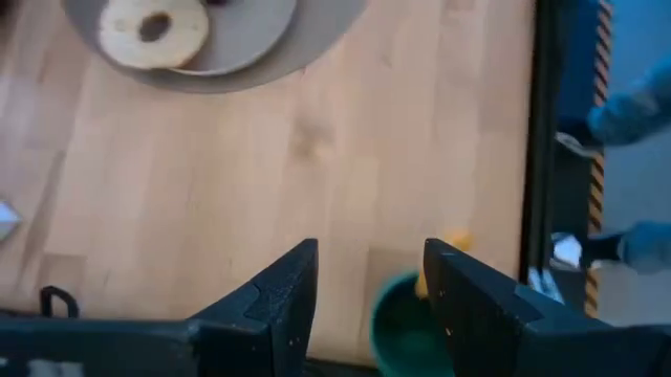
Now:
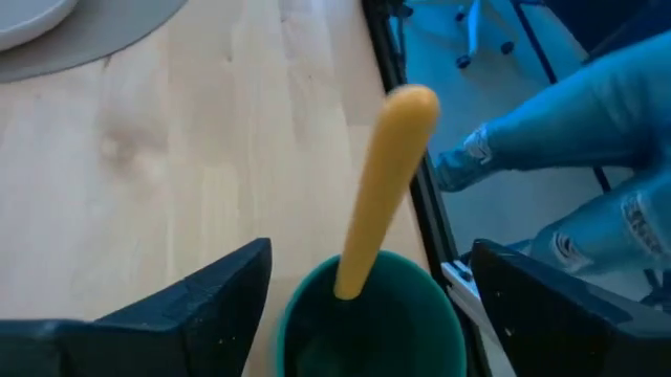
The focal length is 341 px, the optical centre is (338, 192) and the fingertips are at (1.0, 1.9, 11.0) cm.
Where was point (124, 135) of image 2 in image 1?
[309, 130]
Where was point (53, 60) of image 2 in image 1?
[271, 73]
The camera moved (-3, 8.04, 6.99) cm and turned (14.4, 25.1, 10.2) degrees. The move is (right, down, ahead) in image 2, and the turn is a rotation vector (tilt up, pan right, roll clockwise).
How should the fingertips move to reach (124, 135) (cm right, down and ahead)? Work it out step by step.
In image 1: (309, 130)
Lens distortion: small
With the camera's turn undone = (309, 130) rotated by (-14.4, -25.1, -10.2) degrees = (138, 236)
Disparity in y = 236 - 135 = 101 px
Pixels from centre = 236 - 192 = 44 px
Depth = (focal length · move down - pixels from centre · move ahead) / disparity = (341 · 8.04 - 44 · 6.99) / 101 = (2741.64 - 307.56) / 101 = 2434.08 / 101 = 24.1 cm
Right of the camera ≈ -15.3 cm
Down from the camera ≈ -4.1 cm
From the fingertips = (right, down, depth) - fingertips = (-15.3, -4.1, 24.1) - (1.0, 1.9, 11.0) = (-16.3, -6.0, 13.1) cm
If I closed now, would that point be between the fingertips? no
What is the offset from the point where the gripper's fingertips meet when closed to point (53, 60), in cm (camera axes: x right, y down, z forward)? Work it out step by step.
In image 1: (271, 73)
Lens distortion: small
With the camera's turn undone = (271, 73) rotated by (-14.4, -25.1, -10.2) degrees = (81, 179)
Disparity in y = 179 - 60 = 119 px
Pixels from centre = 179 - 192 = -13 px
Depth = (focal length · move down - pixels from centre · move ahead) / disparity = (341 · 8.04 - (-13) · 6.99) / 119 = (2741.64 - (-90.87)) / 119 = 2832.51 / 119 = 23.8 cm
Right of the camera ≈ -20.2 cm
Down from the camera ≈ -9.4 cm
From the fingertips = (right, down, depth) - fingertips = (-20.2, -9.4, 23.8) - (1.0, 1.9, 11.0) = (-21.2, -11.3, 12.8) cm
If I closed now, would that point be between the fingertips? no
